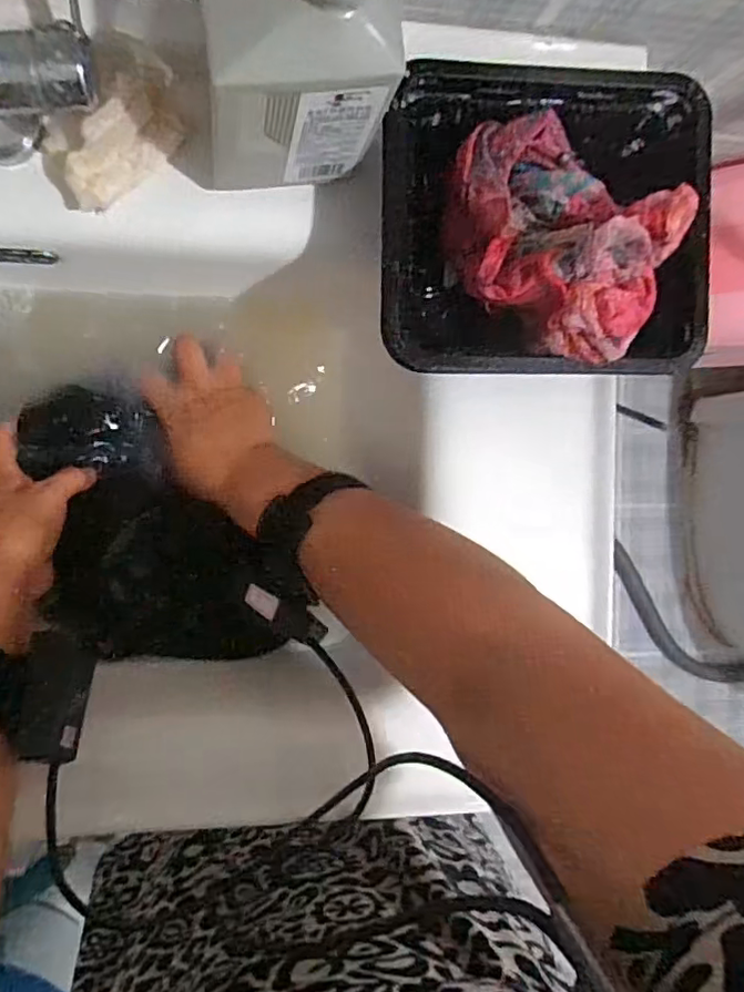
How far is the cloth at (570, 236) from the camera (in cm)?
36.0
